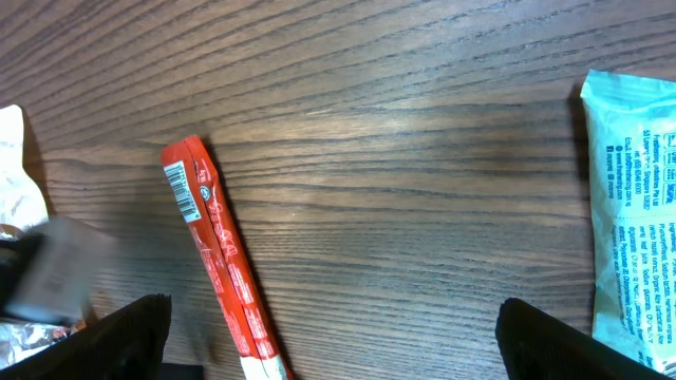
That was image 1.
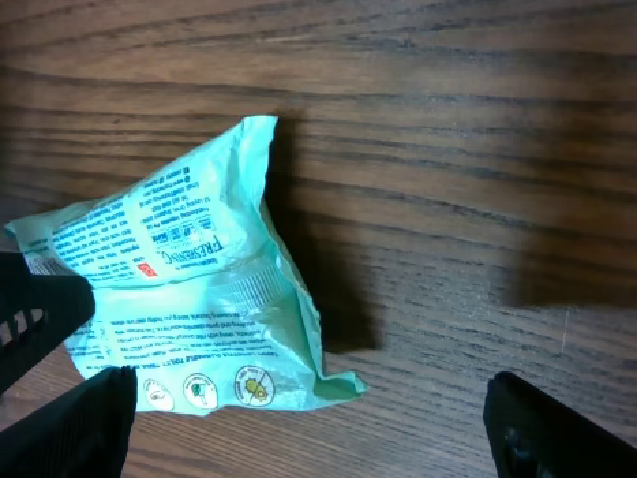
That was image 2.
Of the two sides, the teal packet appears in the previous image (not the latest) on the right.
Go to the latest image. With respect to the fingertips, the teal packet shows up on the left side of the frame.
